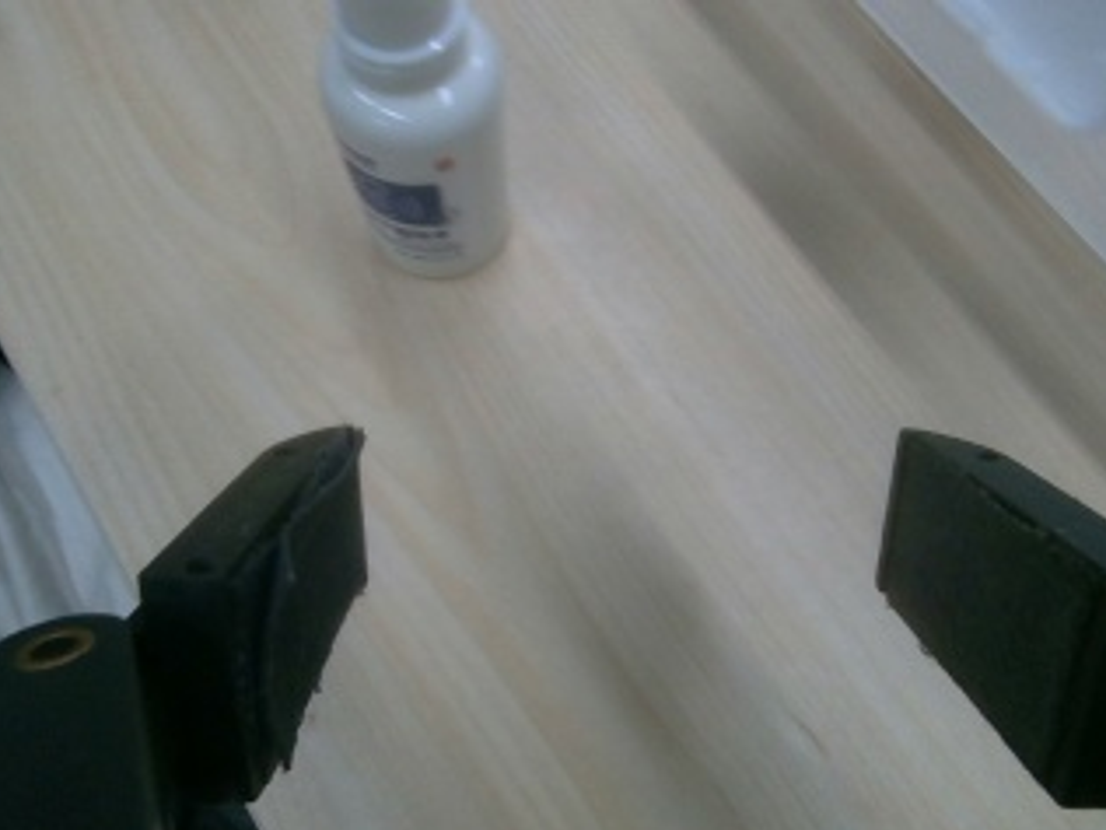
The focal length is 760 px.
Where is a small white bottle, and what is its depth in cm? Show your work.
Location: (414, 148)
Edges: (336, 140), (503, 134)
Size in pixels = √((503 − 336)² + (140 − 134)²) = 167 px
Real size ≈ 2.8 cm
Distance from the camera = focal length × real size ÷ size in pixels = 760 × 2.8 ÷ 167 = 12.7 cm
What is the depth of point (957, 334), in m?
0.17
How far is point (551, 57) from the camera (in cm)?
18.4
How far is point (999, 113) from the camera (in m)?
0.18
